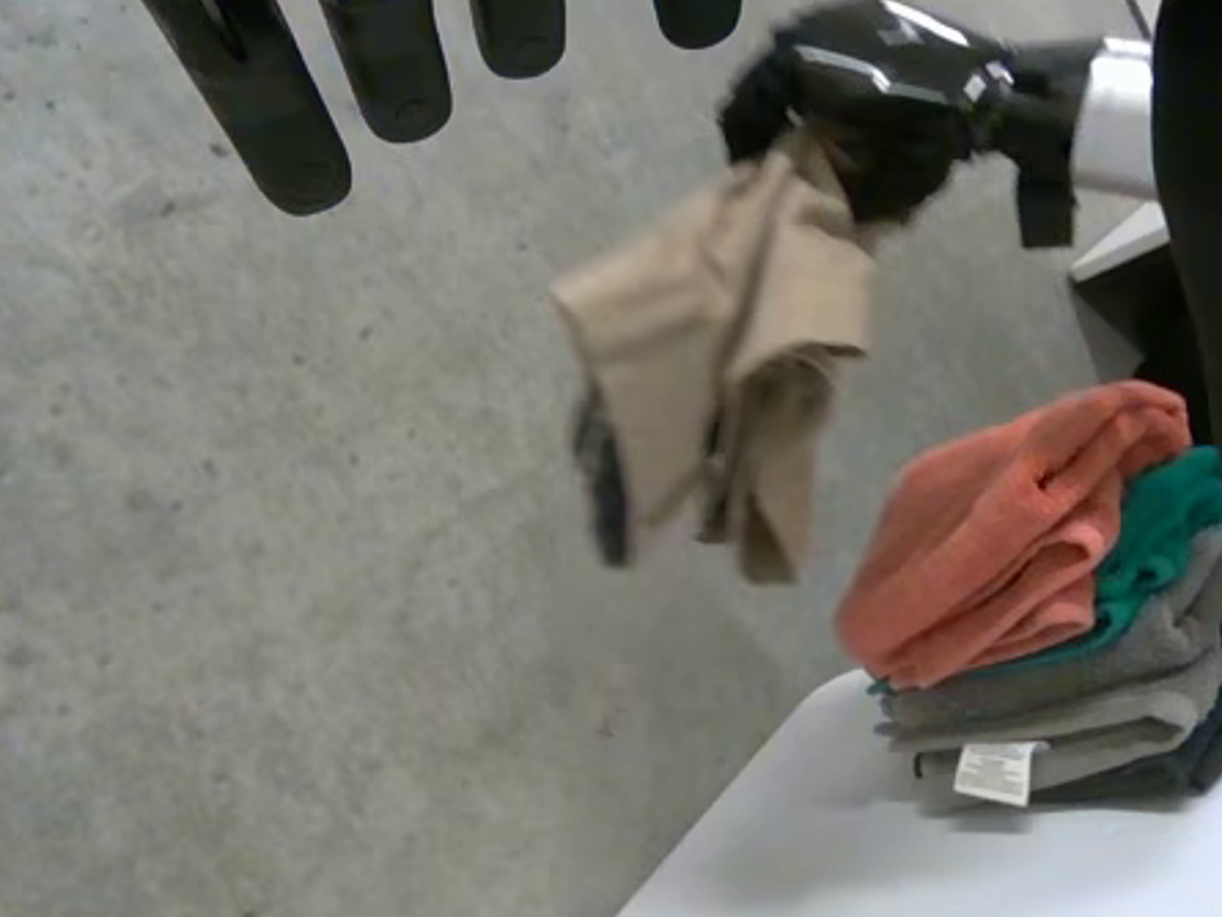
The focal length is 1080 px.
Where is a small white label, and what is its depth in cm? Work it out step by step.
Pixel: (989, 767)
Edge pixels: (962, 757), (1032, 775)
Span in the image = √((1032 − 962)² + (775 − 757)²) = 72 px
Physical span ≈ 3.9 cm
Distance from the camera = focal length × physical span ÷ span in the image = 1080 × 3.9 ÷ 72 = 58.5 cm
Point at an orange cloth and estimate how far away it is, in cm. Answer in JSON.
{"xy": [995, 528], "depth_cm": 56.0}
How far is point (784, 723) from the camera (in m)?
0.95
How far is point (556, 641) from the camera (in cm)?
80.1
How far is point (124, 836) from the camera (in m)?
0.56
